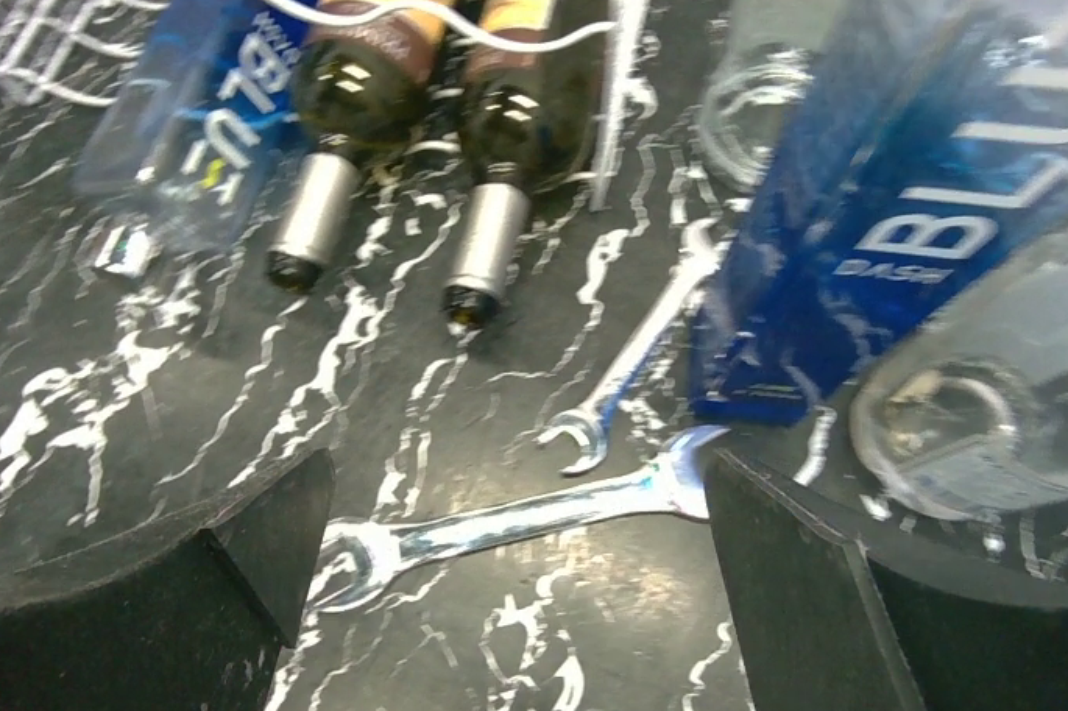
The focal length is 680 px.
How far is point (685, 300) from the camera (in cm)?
37.5
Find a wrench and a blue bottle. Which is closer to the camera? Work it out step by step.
Wrench: at (582, 421), depth ~ 34.8 cm
Blue bottle: at (995, 100), depth ~ 14.3 cm
Compare the depths: 14.3 < 34.8
Closer: blue bottle
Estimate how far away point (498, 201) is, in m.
0.335
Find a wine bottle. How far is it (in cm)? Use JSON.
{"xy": [532, 92], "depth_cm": 33.9}
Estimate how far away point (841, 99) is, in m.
0.183
